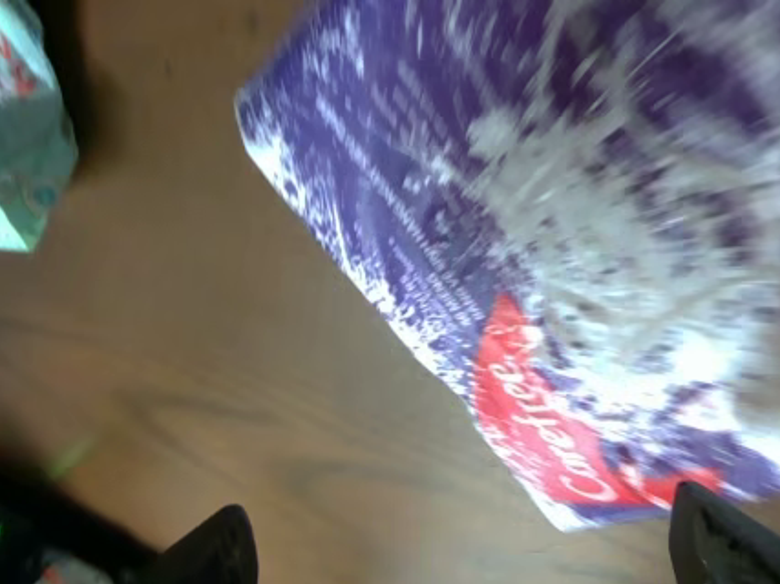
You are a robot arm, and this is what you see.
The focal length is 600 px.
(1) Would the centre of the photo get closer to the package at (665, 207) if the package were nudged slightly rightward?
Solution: No
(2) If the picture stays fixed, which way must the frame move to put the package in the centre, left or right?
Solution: Right
